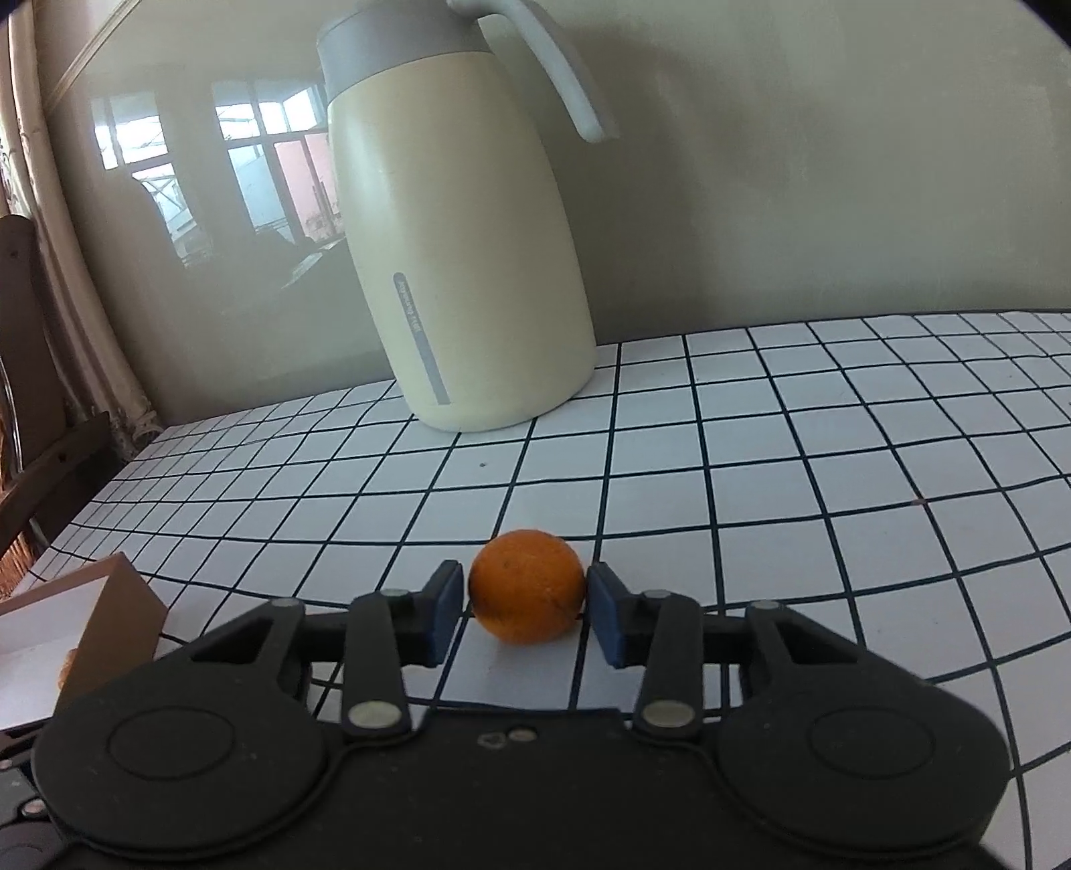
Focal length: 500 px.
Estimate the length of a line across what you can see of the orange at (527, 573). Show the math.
Actual size ≈ 3.4 cm
Endpoints: (527, 530), (527, 643)
Apparent size = 643 − 530 = 113 px
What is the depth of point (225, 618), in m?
0.209
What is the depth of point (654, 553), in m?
0.184
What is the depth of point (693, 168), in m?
0.299
